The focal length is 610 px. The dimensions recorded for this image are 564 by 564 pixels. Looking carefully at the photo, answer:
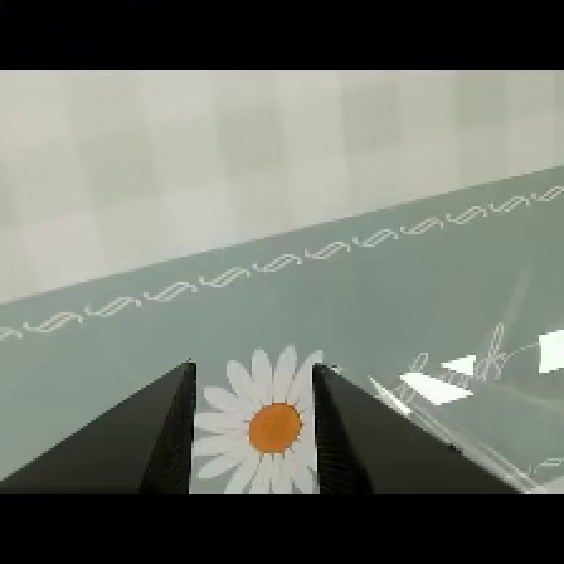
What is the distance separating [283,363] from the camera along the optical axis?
39.9 centimetres

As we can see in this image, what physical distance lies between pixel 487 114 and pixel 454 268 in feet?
0.34

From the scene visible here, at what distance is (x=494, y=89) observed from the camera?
391 mm

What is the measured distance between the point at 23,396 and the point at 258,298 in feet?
0.49

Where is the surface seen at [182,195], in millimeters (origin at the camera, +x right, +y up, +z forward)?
(-46, 56, 349)

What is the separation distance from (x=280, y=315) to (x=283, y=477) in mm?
119

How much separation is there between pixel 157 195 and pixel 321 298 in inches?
4.92

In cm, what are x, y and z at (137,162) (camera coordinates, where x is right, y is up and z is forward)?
(-7.0, 7.2, 33.6)

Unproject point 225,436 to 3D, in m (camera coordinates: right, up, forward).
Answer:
(-0.025, -0.096, 0.401)

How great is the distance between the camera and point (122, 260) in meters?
0.35

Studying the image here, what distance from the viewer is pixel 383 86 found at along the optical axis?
0.37 metres

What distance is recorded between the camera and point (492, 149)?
1.321ft

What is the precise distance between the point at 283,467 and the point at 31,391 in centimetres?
17.5

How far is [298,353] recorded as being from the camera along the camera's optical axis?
0.40 m

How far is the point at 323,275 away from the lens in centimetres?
39.0

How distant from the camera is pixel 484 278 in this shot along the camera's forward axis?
0.43 meters

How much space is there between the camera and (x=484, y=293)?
433 millimetres

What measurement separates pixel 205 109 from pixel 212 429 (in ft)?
0.66
